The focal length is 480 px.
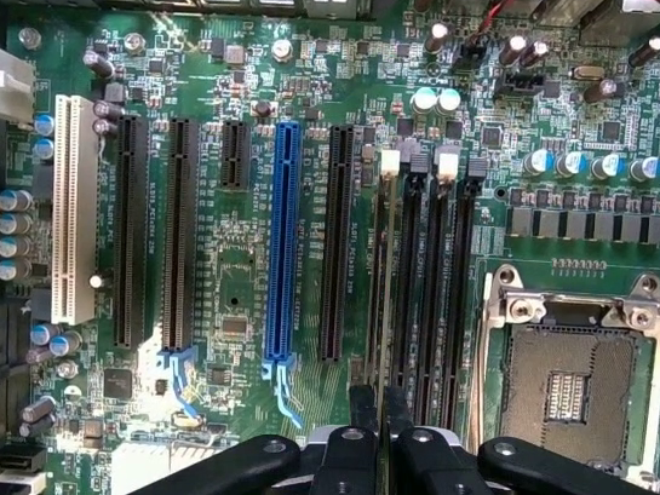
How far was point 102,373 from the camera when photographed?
194 mm

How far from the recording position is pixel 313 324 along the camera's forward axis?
190 millimetres

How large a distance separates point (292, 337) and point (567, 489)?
0.119 metres

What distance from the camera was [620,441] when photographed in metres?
0.185

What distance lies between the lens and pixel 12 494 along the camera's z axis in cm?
18.3

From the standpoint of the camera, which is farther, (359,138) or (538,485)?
(359,138)

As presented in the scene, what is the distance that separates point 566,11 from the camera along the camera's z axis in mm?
169

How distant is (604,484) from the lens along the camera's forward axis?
8.5cm

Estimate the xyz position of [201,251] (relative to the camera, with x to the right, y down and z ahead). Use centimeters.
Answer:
(-5.1, 0.2, 19.1)

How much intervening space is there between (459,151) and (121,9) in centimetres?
14.2

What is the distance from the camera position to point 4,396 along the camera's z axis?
179 mm

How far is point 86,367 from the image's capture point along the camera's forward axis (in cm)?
19.4

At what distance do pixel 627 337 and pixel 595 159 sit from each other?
0.071m

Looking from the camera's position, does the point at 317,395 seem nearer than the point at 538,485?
No

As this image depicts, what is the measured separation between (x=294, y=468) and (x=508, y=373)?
117 millimetres

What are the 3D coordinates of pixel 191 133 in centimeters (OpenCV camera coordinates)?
(-5.2, -4.3, 18.2)

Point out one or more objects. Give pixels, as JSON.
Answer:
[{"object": "ram", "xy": [380, 285]}]
